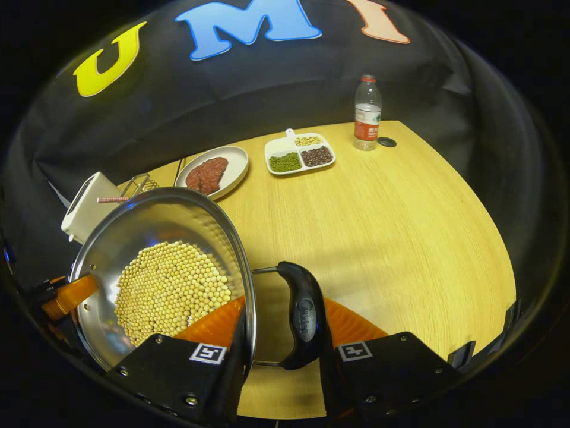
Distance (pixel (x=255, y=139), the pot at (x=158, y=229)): 17.9 inches
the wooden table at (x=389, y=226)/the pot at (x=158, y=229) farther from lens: the wooden table
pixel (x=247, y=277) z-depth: 4.4 inches
